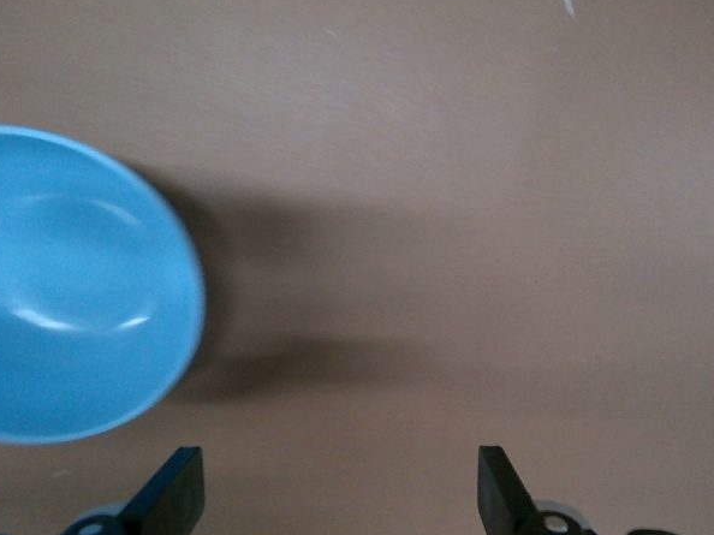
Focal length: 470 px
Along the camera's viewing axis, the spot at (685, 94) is 27.0 centimetres out.
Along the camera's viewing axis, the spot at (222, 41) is 22.5 centimetres out.
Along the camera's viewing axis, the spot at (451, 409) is 29.3 centimetres out.
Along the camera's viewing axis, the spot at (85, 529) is 10.3 centimetres out.
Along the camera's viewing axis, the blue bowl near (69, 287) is 22.7 centimetres out.
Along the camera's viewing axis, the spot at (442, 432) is 29.6 centimetres out.
